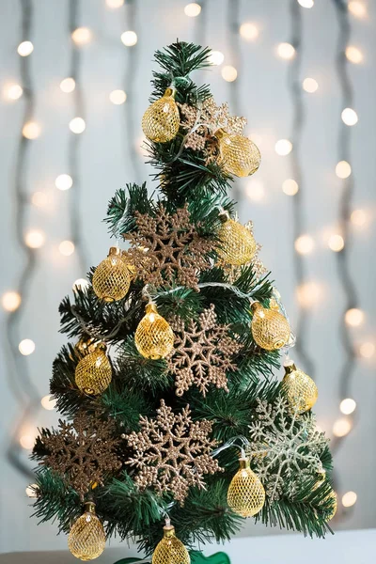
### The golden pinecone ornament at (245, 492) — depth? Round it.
87cm.

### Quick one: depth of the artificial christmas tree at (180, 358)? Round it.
90cm.

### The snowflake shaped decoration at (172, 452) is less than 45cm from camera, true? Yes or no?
No.

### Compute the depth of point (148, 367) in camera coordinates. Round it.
90cm.

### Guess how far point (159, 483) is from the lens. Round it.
88cm.

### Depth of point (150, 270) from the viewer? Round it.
92cm.

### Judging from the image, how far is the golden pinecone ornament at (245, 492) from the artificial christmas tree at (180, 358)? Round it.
14cm.

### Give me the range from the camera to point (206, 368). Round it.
91cm.

